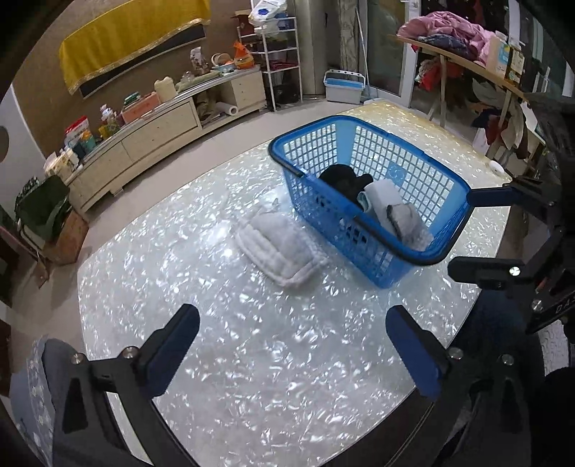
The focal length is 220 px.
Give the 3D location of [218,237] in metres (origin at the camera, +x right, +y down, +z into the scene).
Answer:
(-0.128, -0.005, 0.376)

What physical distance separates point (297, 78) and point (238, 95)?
58.2 centimetres

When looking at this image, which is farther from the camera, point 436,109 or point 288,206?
point 436,109

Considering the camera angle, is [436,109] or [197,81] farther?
[197,81]

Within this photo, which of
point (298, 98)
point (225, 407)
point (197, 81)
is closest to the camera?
point (225, 407)

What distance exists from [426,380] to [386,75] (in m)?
2.399

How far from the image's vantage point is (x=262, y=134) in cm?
139.2

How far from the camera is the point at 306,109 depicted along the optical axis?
158.5cm

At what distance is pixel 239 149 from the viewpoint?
4.288ft

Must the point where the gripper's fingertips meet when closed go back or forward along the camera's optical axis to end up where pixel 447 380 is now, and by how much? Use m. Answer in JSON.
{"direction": "back", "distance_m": 0.081}

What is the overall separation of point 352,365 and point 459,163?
578 millimetres

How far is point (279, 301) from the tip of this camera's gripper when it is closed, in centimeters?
18.0

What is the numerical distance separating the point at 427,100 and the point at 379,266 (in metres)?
2.313

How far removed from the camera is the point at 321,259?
0.321m

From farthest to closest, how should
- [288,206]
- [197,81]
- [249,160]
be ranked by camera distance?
[197,81]
[249,160]
[288,206]

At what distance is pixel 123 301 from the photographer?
0.314m

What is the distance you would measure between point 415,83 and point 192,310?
224.9cm

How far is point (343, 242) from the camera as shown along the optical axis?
0.292 m

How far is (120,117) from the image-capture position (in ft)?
2.976

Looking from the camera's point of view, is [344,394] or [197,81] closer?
[344,394]

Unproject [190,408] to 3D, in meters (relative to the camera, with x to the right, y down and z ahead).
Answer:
(-0.140, 0.234, 0.217)

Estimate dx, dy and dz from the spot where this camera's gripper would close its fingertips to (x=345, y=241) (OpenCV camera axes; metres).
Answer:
(0.073, -0.034, 0.154)

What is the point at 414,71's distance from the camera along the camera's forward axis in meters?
1.237

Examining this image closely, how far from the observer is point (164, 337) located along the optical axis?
74 millimetres

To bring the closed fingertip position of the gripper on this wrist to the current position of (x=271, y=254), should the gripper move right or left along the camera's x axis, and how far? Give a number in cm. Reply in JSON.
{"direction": "left", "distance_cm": 2.8}

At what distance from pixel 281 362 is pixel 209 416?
0.435 feet

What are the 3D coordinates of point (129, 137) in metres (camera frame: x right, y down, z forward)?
(-1.045, -0.672, 1.028)
